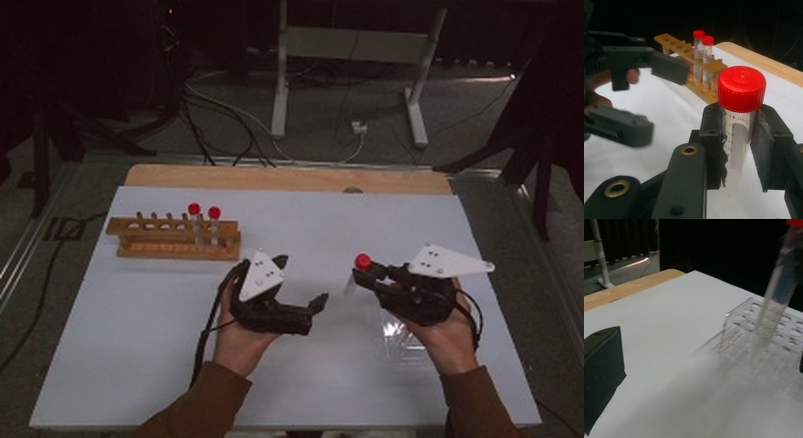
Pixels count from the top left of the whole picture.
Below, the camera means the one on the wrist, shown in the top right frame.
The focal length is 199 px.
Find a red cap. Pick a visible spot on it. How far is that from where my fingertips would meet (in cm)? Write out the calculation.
Where the fingertips would meet: at (733, 120), depth ≈ 11.2 cm
Red cap: at (742, 87), depth ≈ 7.2 cm
Forward = object depth − fingertip depth = 7.2 − 11.2 = -4.0 cm
Right of the fingertips ≈ 0.0 cm
Down from the fingertips ≈ -1.4 cm
Straight-line distance = √(forward² + right² + down²) = √((-4.0)² + 0.0² + (-1.4)²) = 4.2 cm
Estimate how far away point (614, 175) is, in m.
0.29
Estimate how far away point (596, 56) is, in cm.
17.4
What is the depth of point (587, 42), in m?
0.18
